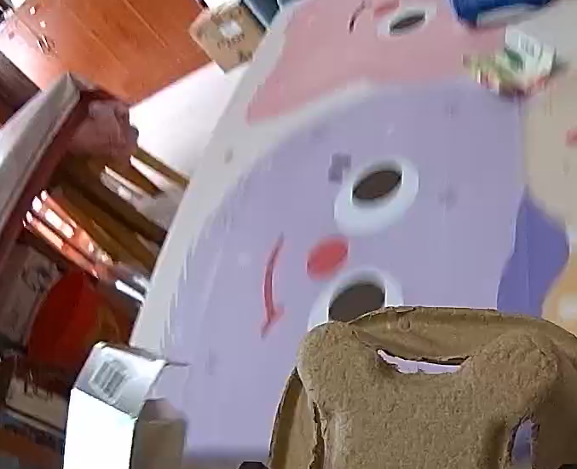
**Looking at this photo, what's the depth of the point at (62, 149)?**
I'd say 1.363 m.

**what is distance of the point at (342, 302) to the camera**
It's about 0.305 m away.

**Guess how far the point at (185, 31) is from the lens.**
The camera is 2.841 m from the point at (185, 31).

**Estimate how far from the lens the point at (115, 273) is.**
It's 1.778 m away.

